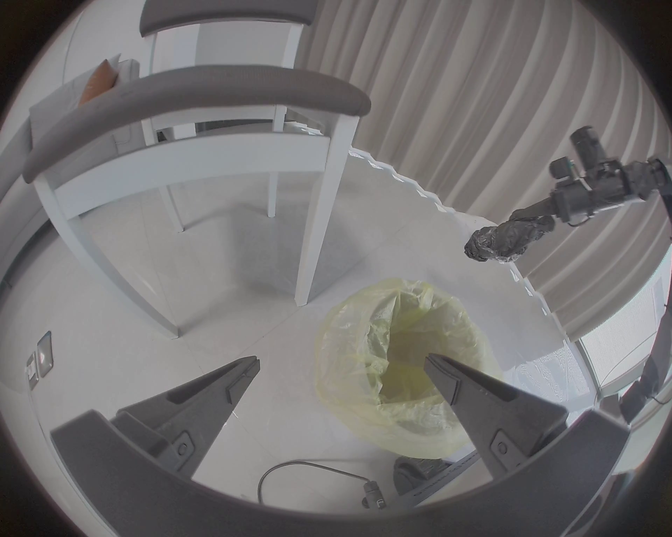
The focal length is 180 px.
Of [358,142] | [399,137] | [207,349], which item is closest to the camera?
[207,349]

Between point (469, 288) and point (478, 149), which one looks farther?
point (478, 149)

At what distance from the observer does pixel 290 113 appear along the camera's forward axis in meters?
1.557

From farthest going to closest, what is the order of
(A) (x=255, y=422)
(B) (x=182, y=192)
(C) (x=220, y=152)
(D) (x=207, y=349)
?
(B) (x=182, y=192) > (D) (x=207, y=349) > (A) (x=255, y=422) > (C) (x=220, y=152)

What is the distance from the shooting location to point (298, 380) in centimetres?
36.2

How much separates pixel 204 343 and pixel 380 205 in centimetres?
93.8

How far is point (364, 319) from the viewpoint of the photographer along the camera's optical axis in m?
0.219

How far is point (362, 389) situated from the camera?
173mm

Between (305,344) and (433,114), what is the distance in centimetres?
147.5

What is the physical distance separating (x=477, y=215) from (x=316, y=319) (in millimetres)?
1283

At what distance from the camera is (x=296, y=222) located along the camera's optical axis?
26.21 inches

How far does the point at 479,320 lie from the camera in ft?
1.993

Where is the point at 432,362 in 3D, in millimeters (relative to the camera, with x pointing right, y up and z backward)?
(49, -48, -81)

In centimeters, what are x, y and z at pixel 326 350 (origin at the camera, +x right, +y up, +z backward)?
(-1.3, -10.2, -21.3)

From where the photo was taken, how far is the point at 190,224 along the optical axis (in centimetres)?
53.4

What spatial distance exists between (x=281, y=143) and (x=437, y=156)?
4.370 ft

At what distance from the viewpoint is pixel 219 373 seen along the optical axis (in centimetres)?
6.4

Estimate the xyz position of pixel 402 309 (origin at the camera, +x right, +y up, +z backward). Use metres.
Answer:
(0.104, -0.064, -0.275)

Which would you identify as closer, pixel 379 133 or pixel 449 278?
pixel 449 278

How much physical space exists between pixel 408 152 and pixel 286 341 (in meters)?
1.393

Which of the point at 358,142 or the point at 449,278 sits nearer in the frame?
the point at 449,278

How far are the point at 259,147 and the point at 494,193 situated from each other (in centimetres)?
137.1

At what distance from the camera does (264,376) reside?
348 millimetres
